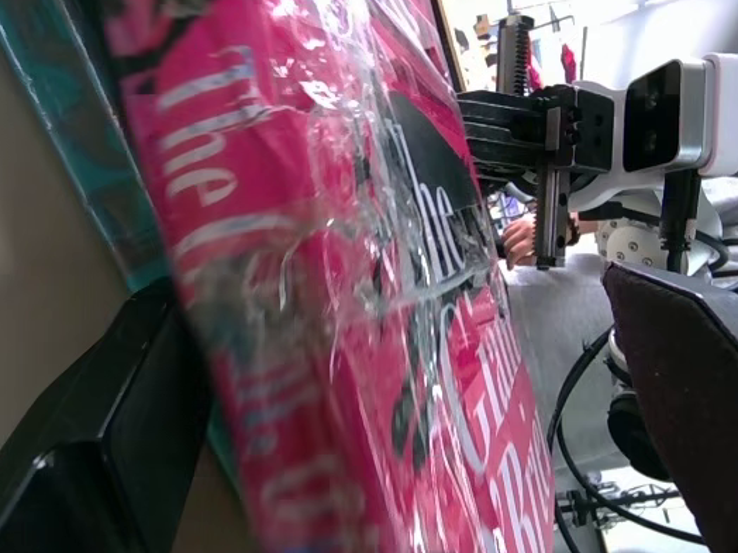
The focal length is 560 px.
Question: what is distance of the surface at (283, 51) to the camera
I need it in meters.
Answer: 0.073

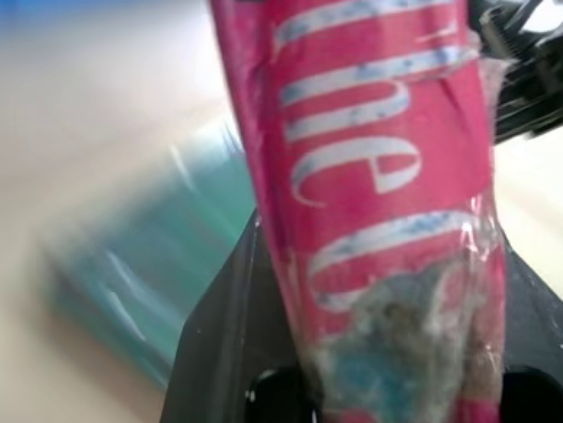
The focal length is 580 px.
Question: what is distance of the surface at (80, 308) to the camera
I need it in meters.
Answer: 0.269

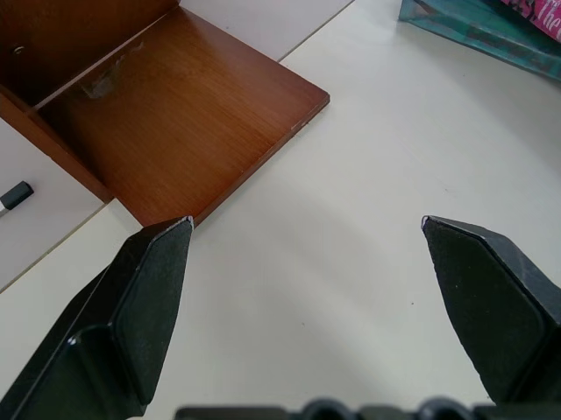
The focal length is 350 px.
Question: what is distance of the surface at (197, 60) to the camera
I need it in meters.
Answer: 0.295

